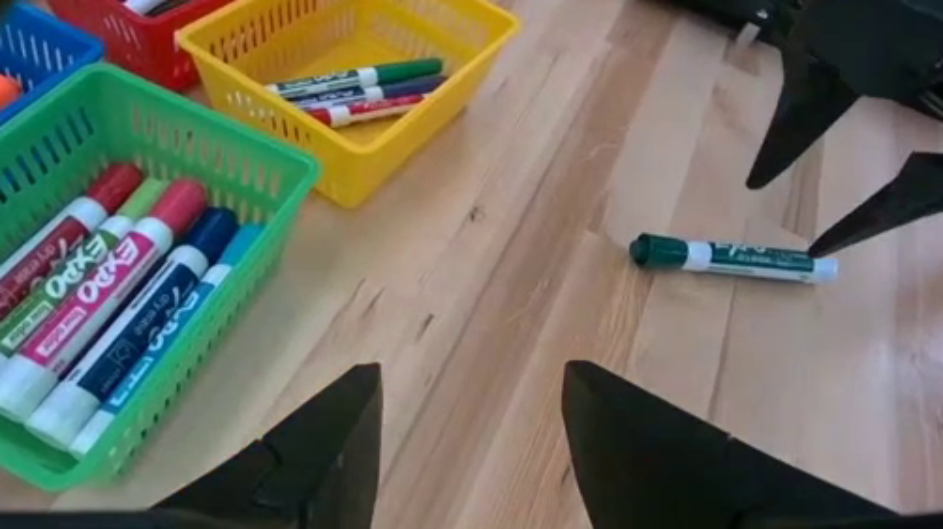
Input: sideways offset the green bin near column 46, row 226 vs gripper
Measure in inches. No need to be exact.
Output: Left by 7 in.
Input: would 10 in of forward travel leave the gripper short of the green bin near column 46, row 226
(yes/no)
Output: No.
